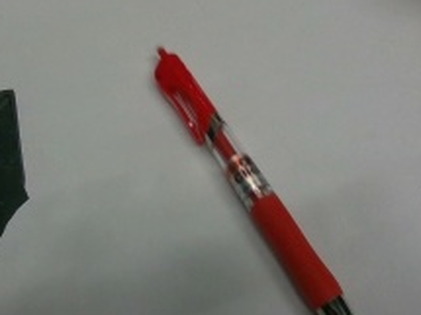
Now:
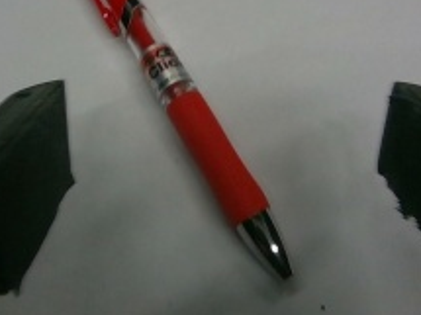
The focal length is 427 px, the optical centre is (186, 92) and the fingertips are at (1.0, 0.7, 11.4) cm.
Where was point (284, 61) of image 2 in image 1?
[344, 169]
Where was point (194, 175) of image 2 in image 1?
[274, 266]
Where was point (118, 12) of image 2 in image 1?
[204, 126]
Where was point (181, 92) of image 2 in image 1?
[261, 195]
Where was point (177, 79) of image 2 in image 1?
[257, 184]
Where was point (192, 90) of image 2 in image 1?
[271, 194]
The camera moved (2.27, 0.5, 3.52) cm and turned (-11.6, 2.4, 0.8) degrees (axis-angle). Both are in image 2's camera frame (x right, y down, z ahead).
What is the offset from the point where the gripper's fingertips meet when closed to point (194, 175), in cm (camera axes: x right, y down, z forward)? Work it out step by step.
In image 1: (274, 266)
Lens distortion: small
Without the rotation = (274, 266) rotated by (11.6, -2.4, -0.8) degrees = (253, 170)
Parallax in x = 253 − 194 = 59 px
Pixels from centre = 253 − 186 = 67 px
Depth = (focal length × move right − pixels from centre × move ahead) ÷ parallax = (427 × 2.27 − 67 × 3.52) ÷ 59 = (969.29 − 235.84) ÷ 59 = 733.45 ÷ 59 = 12.4 cm
Right of the camera = (x − centre x) × depth ÷ focal length = (194 − 186) × 12.4 ÷ 427 = 0.2 cm
Down from the camera = (y − centre y) × depth ÷ focal length = (175 − 92) × 12.4 ÷ 427 = 2.4 cm
From the fingertips = (right, down, depth) − fingertips = (0.2, 2.4, 12.4) − (1.0, 0.7, 11.4) = (-0.8, 1.7, 1.0) cm
If I closed now, would that point be between the fingertips? no
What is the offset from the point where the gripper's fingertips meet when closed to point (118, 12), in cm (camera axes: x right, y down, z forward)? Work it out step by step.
In image 1: (204, 126)
Lens distortion: small
Without the rotation = (204, 126) rotated by (11.6, -2.4, -0.8) degrees = (186, 39)
Parallax in x = 186 − 118 = 68 px
Pixels from centre = 186 − 186 = 0 px
Depth = (focal length × move right − pixels from centre × move ahead) ÷ parallax = (427 × 2.27 − 0 × 3.52) ÷ 68 = (969.29 − 0) ÷ 68 = 969.29 ÷ 68 = 14.3 cm
Right of the camera = (x − centre x) × depth ÷ focal length = (118 − 186) × 14.3 ÷ 427 = -2.3 cm
Down from the camera = (y − centre y) × depth ÷ focal length = (12 − 92) × 14.3 ÷ 427 = -2.7 cm
From the fingertips = (right, down, depth) − fingertips = (-2.3, -2.7, 14.3) − (1.0, 0.7, 11.4) = (-3.3, -3.4, 2.9) cm
If I closed now, would that point be between the fingertips? no
